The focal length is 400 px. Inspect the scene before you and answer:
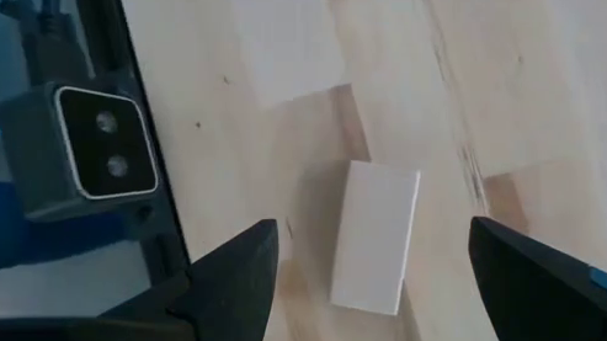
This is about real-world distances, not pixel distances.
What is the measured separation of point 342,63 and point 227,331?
0.13 m

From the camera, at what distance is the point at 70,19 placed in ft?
0.60

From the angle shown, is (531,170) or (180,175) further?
(180,175)

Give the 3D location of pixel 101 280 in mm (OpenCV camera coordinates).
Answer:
(-95, 52, 197)

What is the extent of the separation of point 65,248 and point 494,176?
0.19 m

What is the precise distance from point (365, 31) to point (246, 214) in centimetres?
9.8

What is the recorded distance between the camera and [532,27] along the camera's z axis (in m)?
0.16

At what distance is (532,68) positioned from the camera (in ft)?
0.52

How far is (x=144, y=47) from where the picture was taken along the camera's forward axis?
19.4 centimetres

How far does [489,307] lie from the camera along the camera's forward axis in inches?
3.55

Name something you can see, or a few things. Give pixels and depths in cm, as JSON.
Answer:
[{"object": "tan block", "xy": [376, 238], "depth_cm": 15.9}]

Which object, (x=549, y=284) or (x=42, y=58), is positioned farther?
(x=42, y=58)

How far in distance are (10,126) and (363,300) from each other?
14.3 cm

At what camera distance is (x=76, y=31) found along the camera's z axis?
0.637ft

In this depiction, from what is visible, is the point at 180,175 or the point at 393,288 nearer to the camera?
the point at 393,288

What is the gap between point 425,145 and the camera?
0.555 ft

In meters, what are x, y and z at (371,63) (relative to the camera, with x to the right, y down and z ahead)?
(0.030, -0.047, 0.173)

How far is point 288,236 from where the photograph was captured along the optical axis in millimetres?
182
